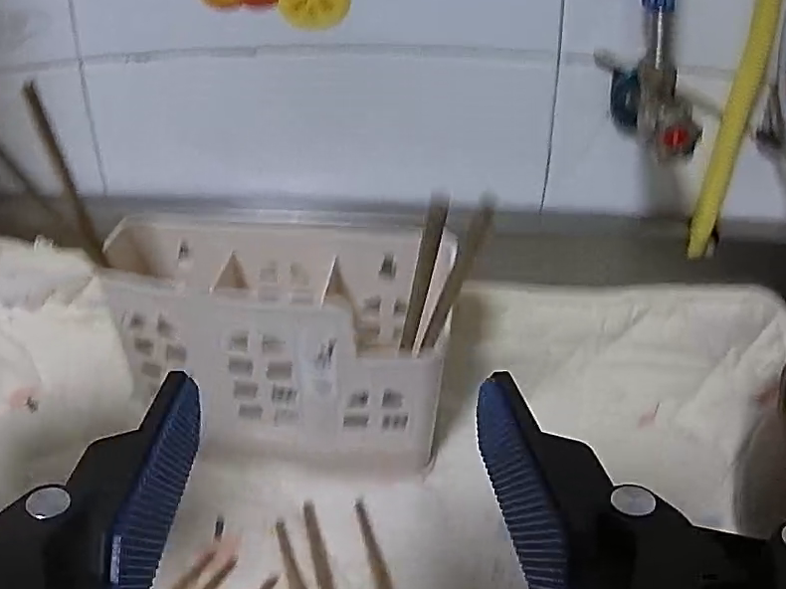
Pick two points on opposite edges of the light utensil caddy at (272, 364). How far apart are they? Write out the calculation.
True span ≈ 13.9 cm
Edges: (268, 452), (280, 223)
Span in the image = √((280 - 268)² + (452 - 223)²) = 229 px
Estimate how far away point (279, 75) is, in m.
0.395
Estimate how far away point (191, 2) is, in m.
0.376
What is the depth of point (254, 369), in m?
0.323
